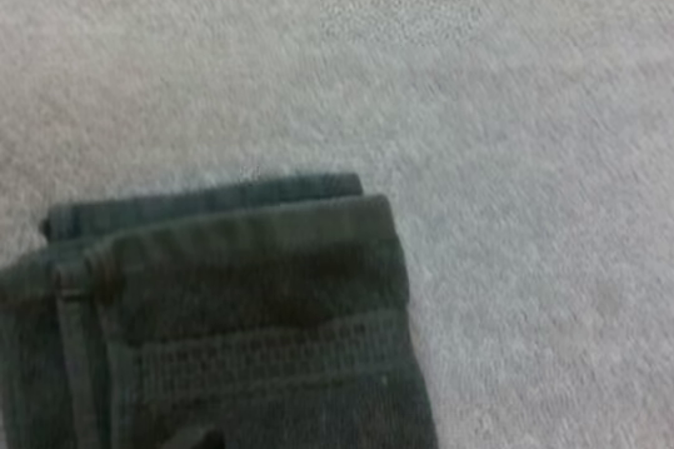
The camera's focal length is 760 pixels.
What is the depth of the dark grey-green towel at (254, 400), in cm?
28.1
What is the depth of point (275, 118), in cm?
34.6
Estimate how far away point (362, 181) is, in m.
0.347
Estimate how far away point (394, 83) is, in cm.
35.5
